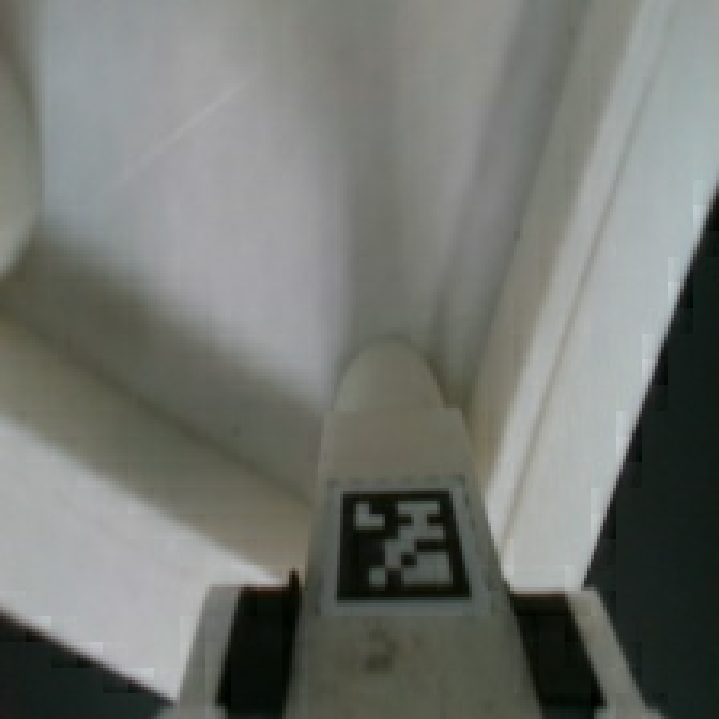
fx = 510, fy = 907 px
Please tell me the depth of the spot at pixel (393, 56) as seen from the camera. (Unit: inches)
5.2 inches
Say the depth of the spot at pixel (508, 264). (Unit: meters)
0.141 meters
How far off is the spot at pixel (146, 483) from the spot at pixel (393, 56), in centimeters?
8.9 centimeters
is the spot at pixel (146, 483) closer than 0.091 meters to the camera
No
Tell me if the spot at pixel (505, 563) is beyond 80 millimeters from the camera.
Yes
